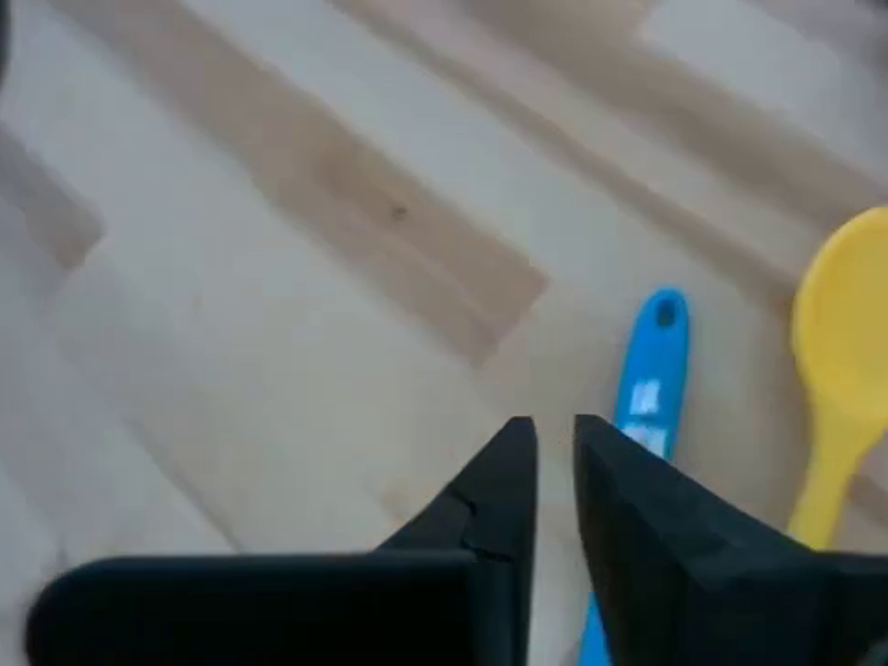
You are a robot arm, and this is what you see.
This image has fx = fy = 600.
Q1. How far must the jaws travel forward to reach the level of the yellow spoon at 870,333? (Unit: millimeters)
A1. 61 millimeters

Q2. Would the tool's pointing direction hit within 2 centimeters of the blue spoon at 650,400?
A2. no

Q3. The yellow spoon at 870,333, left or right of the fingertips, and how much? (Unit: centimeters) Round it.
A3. 9 centimeters right

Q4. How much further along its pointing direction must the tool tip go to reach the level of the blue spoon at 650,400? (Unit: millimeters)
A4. 58 millimeters

